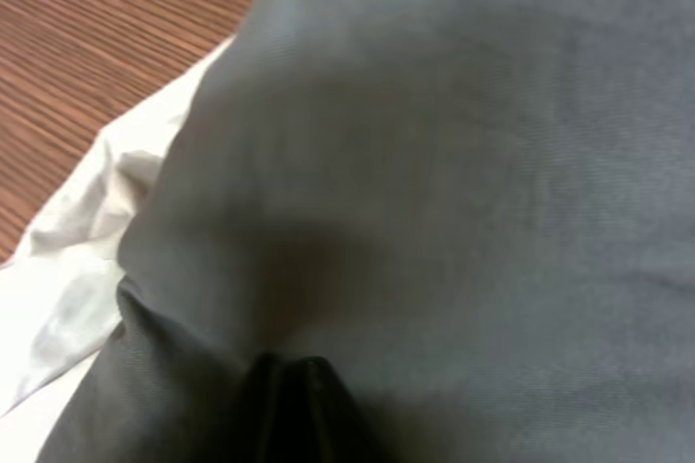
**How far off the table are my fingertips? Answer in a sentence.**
I'd estimate 35 millimetres.

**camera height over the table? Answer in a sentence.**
It's 134 millimetres up.

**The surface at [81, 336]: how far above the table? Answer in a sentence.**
Its height is 25 millimetres.

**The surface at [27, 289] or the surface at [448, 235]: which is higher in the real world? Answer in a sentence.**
The surface at [27, 289] is higher.

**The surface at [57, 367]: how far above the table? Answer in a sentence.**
It's 26 millimetres up.

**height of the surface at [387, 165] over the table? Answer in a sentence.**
Its height is 0 millimetres.

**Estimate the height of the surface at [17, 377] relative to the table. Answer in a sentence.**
Its height is 28 millimetres.

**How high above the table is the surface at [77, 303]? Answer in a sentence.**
Its height is 27 millimetres.

